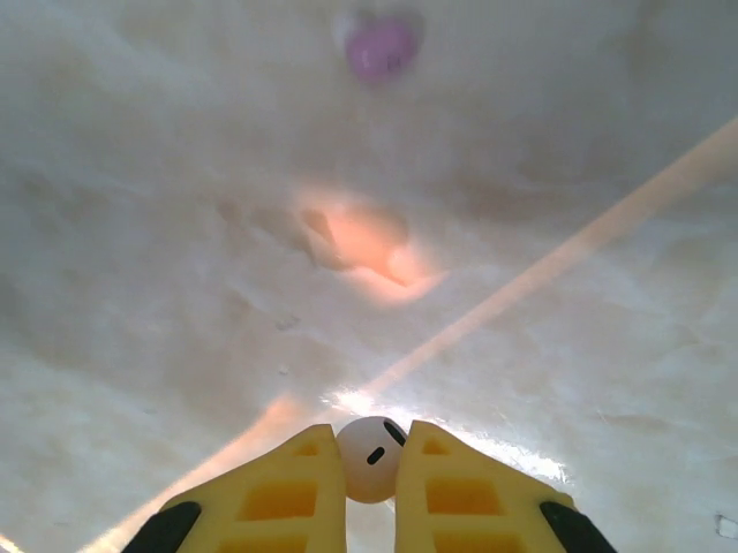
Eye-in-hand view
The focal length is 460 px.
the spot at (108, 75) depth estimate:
7 in.
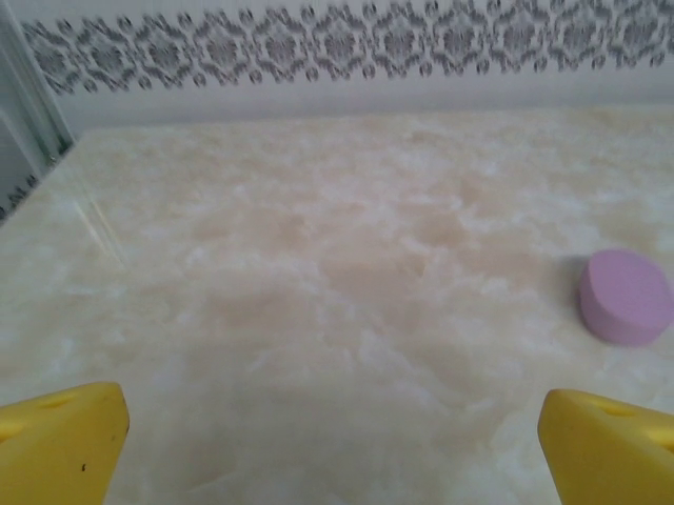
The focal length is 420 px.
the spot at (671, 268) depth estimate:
11 in.
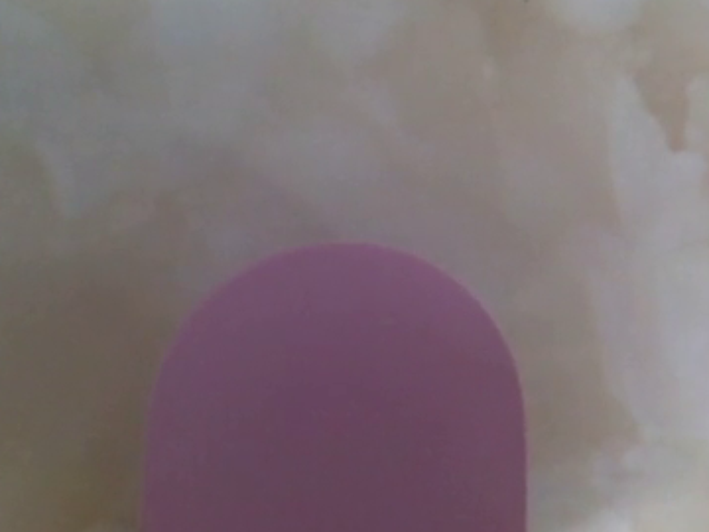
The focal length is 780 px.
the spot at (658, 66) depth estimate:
4 in.
